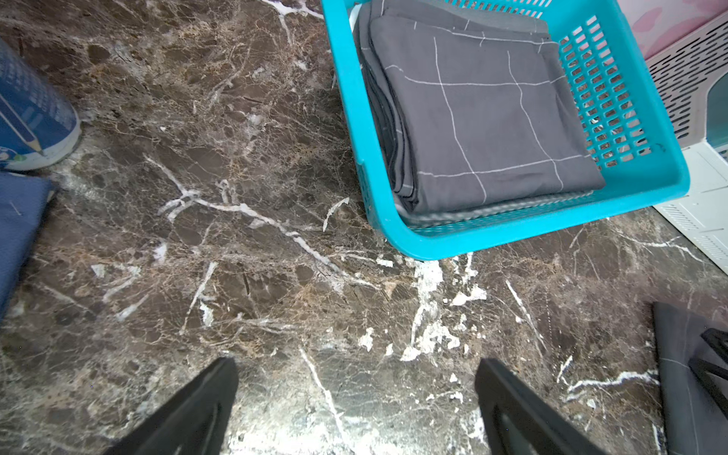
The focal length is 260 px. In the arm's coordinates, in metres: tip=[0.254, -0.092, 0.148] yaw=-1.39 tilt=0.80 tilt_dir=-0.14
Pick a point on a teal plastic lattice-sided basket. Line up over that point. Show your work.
Teal plastic lattice-sided basket: pixel (628, 128)
Spot straight below the gripper: (308, 333)
Offset right in the image ≈ 0.314 m
Offset up in the image ≈ 0.191 m
Image right, in the arm's axes = (cos(yaw), sin(yaw)) = (cos(-1.39), sin(-1.39)) = (0.180, -0.984)
Image up, in the arm's axes = (-sin(yaw), cos(yaw)) = (0.984, 0.180)
Move = offset right × image right + offset up × image up = 0.314 × (0.180, -0.984) + 0.191 × (0.984, 0.180) = (0.244, -0.275) m
New position = tip + move = (0.254, -0.092) + (0.244, -0.275) = (0.498, -0.367) m
Length of the move = √(0.244² + (-0.275)²) = 0.368 m
Already lined up (within 0.02 m)? 0.368 ≥ 0.02, so no
